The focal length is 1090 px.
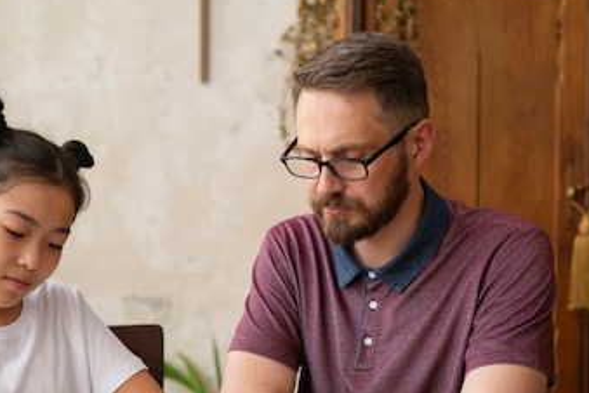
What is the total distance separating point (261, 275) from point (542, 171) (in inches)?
57.5

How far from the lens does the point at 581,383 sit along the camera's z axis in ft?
11.1

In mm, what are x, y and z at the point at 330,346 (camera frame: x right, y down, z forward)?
(73, 299, 2161)

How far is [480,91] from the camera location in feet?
11.1

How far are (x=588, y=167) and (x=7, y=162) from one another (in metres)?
2.02

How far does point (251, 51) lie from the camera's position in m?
3.92

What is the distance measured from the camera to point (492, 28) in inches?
134

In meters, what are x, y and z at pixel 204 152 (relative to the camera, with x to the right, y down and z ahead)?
(-0.33, -0.16, 3.93)

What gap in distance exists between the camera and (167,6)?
392 centimetres

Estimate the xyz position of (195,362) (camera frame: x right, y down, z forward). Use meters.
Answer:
(-0.36, 0.61, 3.95)

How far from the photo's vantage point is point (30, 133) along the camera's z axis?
2032mm

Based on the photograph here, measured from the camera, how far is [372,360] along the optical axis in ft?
6.95

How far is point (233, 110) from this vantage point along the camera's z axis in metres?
3.93

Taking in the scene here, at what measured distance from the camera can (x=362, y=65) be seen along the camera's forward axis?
82.3 inches

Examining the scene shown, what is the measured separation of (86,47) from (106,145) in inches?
14.1

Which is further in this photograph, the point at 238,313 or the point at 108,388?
the point at 238,313

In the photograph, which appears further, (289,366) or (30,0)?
(30,0)

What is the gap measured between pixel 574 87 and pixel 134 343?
1.76m

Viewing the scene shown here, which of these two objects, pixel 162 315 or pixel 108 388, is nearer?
pixel 108 388

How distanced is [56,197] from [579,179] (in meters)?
1.95

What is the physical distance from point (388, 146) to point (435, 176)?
1306mm
